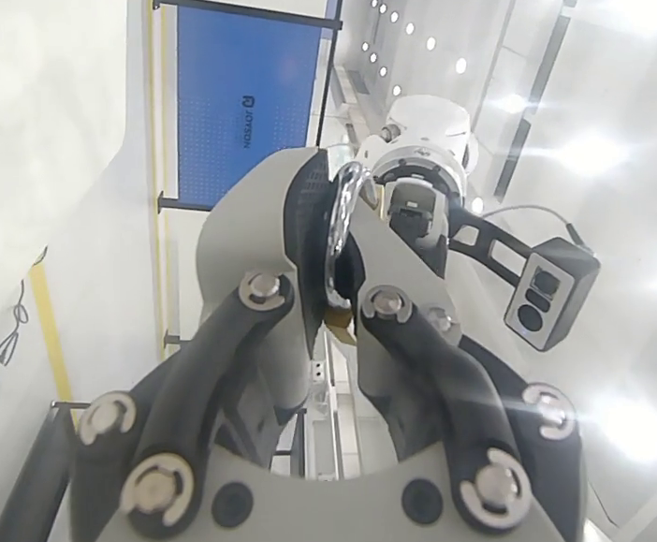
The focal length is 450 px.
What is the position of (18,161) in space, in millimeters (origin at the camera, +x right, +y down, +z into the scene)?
(-242, -84, 341)

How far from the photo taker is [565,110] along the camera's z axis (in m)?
5.739

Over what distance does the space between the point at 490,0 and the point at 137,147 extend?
6.493 metres

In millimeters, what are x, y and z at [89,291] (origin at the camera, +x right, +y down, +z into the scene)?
(-1230, 105, 2366)

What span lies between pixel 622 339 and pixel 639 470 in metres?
1.419

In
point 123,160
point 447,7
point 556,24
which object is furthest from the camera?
point 447,7

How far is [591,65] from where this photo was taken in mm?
5321

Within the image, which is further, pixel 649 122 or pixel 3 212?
pixel 649 122

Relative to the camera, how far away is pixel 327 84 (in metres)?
3.133

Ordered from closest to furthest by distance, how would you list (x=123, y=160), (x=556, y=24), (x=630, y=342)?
(x=123, y=160)
(x=630, y=342)
(x=556, y=24)

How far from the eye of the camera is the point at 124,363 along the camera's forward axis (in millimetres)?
3226

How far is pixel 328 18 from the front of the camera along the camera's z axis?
2.810m

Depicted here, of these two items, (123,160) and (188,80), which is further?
(188,80)

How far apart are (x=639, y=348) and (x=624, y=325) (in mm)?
291

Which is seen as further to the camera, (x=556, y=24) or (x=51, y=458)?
(x=556, y=24)

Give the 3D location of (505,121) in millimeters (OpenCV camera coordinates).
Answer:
(2772, -2308, 6617)

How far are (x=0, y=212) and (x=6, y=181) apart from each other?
2.4 cm

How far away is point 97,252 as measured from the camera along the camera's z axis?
2410 millimetres

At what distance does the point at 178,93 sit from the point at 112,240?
3.949ft

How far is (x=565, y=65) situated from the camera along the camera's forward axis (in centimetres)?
569.7

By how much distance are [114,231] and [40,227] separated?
96.31 inches

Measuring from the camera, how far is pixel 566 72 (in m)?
5.678

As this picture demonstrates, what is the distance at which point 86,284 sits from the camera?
2.322 m
